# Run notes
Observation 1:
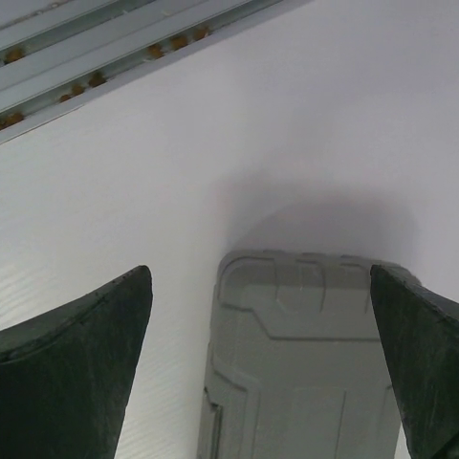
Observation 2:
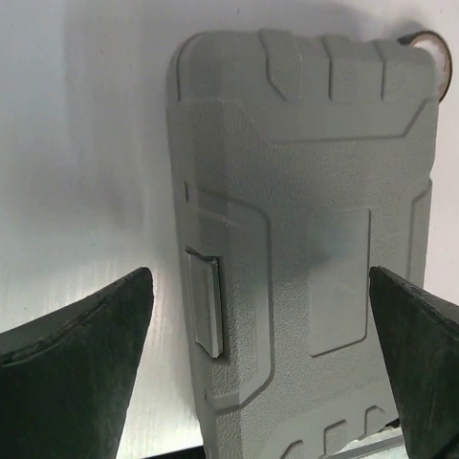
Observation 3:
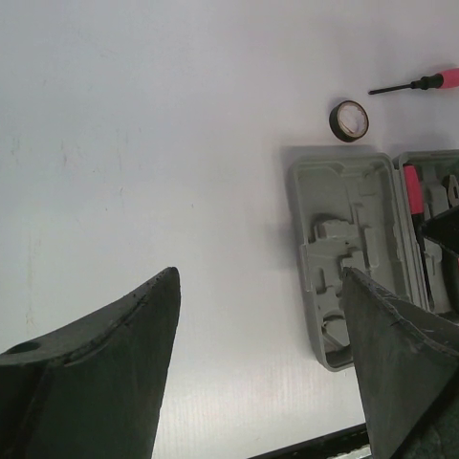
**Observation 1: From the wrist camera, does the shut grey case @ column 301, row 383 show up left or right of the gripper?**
The shut grey case @ column 301, row 383? right.

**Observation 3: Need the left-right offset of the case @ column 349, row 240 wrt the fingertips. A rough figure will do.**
About 9 cm to the right.

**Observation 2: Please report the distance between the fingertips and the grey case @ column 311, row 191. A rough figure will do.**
Roughly 4 cm.

